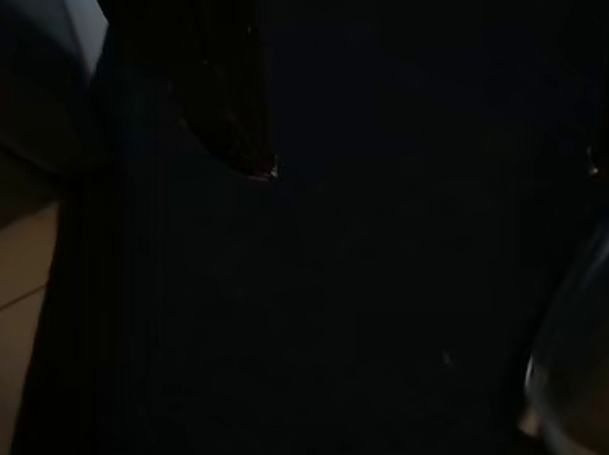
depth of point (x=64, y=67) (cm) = 81.8
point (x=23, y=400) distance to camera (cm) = 74.9
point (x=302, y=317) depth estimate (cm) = 67.5
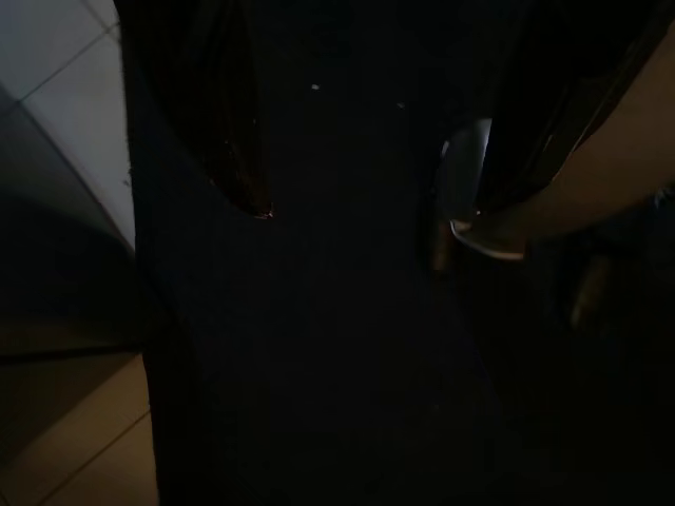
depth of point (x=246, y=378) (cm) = 69.4
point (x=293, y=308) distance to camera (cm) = 69.6
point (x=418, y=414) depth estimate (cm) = 64.4
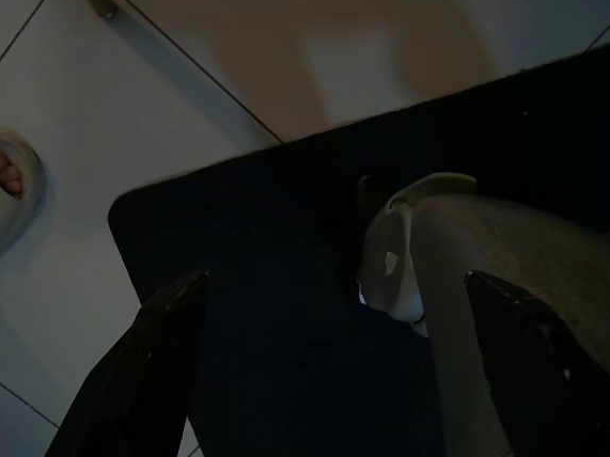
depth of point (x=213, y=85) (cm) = 58.6
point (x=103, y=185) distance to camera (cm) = 59.2
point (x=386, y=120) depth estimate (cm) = 59.6
